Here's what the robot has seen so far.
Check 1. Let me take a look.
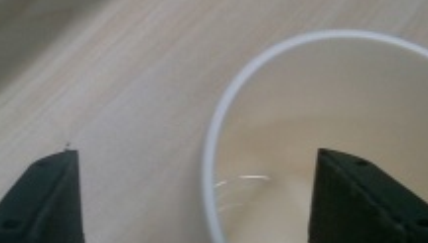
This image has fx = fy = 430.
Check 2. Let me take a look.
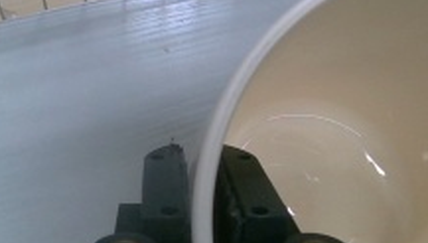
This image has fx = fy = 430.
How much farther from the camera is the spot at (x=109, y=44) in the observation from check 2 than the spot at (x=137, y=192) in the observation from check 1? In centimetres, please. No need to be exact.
7
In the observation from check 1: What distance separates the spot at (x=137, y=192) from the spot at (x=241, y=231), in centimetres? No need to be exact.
5
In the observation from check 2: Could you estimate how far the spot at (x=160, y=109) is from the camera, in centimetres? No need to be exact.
22
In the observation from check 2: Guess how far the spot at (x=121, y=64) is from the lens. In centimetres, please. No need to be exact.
24
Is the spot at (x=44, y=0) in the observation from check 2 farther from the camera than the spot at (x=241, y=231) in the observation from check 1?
Yes
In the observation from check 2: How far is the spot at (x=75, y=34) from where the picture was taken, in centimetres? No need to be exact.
25
